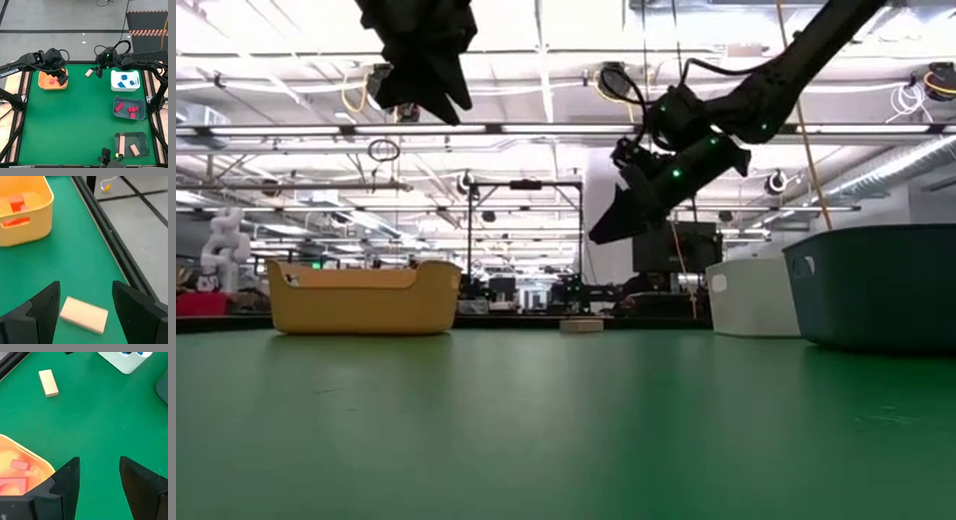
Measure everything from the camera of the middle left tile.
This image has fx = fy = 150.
Along the approach vector, what's the offset from the TCP to the tan block at pixel (83, 315)?
2.7 inches
Point the gripper at the tan block at pixel (83, 315): going by the camera picture, up or down?
down
